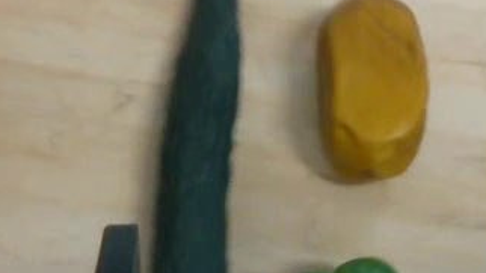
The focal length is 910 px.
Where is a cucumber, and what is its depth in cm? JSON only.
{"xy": [196, 162], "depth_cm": 40.8}
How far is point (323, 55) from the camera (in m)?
0.43
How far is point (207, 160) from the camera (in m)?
0.41
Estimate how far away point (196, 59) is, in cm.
43.3
